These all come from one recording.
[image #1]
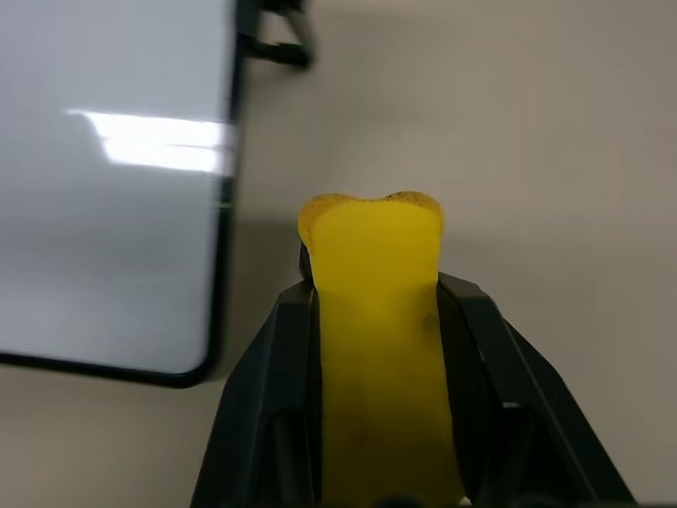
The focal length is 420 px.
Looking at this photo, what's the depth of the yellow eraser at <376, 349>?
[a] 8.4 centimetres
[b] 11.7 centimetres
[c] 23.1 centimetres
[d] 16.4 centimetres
[a]
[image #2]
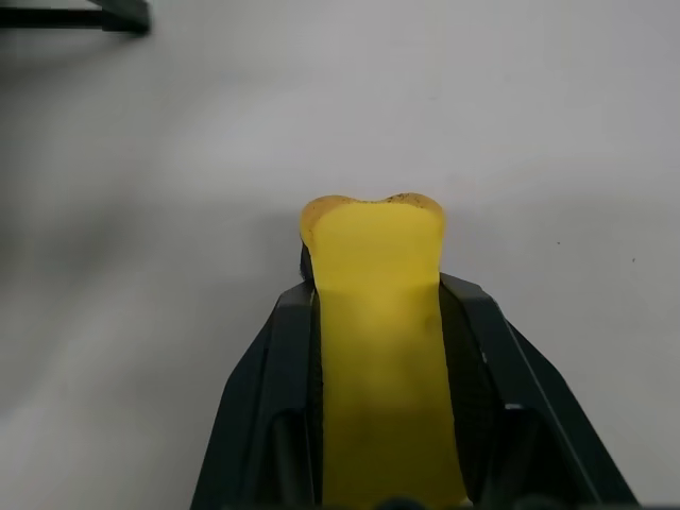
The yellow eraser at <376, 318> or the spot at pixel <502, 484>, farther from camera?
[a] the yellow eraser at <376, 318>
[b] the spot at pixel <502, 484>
[a]
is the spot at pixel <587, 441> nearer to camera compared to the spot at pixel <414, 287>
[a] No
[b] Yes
[b]
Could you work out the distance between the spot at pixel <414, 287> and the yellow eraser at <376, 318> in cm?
1.1 centimetres
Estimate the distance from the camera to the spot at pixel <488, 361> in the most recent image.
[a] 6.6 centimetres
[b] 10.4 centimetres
[a]
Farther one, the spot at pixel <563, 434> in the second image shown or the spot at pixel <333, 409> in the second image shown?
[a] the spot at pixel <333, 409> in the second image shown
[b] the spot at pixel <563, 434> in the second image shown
[a]
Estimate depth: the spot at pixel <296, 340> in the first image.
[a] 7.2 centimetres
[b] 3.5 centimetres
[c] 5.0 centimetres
[a]
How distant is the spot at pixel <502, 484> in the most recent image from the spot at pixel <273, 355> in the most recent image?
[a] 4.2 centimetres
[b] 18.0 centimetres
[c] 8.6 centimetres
[a]
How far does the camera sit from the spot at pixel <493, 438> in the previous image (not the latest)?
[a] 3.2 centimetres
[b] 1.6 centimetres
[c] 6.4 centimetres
[c]
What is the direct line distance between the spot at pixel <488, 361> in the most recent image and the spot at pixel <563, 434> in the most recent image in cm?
1.4 centimetres
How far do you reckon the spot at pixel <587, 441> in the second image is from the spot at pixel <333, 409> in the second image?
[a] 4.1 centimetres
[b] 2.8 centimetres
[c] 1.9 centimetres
[a]
